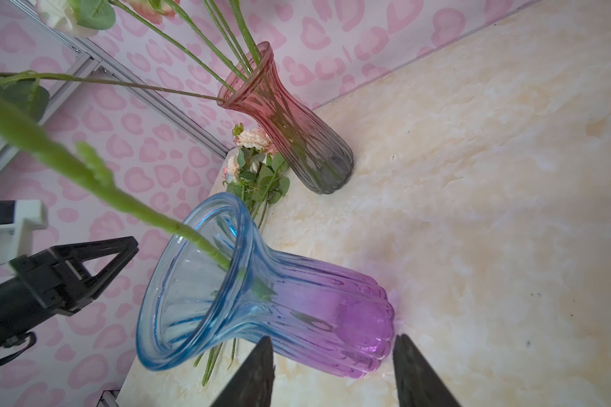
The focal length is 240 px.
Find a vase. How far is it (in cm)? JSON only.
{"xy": [297, 299], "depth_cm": 17.4}
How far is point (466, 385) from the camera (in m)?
0.213
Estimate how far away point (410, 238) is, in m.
0.306
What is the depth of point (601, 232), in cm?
20.5
